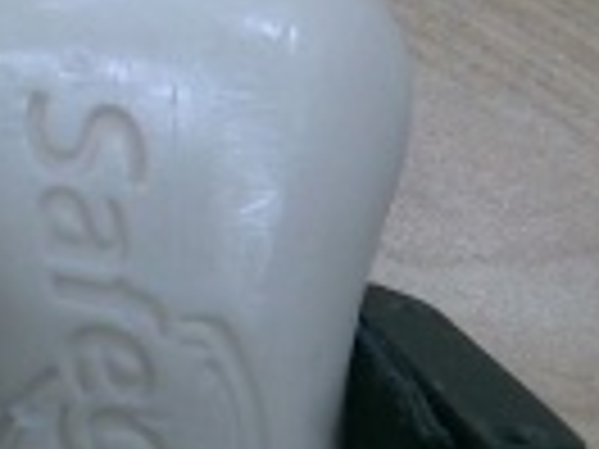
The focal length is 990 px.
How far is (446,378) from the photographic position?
0.081 meters

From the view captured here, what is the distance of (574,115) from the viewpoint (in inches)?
4.74

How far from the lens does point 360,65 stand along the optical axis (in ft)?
0.251

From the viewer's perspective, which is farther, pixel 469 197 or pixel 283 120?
pixel 469 197

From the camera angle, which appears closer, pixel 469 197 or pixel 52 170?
pixel 52 170

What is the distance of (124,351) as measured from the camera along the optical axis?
2.67 inches

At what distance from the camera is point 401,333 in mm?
89

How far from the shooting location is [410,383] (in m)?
0.083

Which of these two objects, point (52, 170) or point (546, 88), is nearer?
point (52, 170)

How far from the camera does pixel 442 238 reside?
116 mm

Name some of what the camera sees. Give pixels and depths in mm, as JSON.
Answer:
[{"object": "white soap bar", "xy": [133, 328], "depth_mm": 68}]

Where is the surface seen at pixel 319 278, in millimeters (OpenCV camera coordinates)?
(1, 4, 74)

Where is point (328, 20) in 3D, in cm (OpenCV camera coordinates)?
(0.2, -1.5, 7.6)

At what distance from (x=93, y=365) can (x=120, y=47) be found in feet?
0.073

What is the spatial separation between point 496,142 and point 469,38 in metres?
0.012

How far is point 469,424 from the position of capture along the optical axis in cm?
7.5

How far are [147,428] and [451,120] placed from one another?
6.1cm
